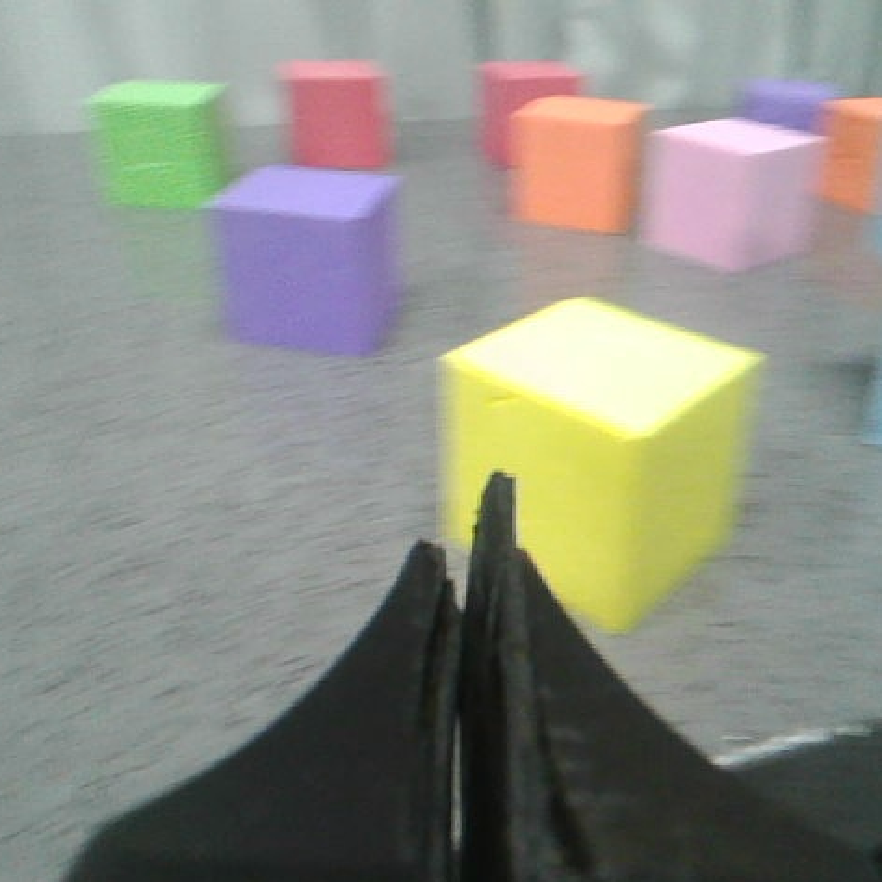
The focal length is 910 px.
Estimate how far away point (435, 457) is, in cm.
30.9
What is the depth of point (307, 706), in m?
0.076
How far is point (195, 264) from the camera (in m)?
0.456
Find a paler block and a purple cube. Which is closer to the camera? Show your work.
Paler block: pixel (615, 413), depth: about 21.6 cm
Purple cube: pixel (305, 236), depth: about 34.8 cm
Compare the depths: 21.6 < 34.8
Closer: paler block
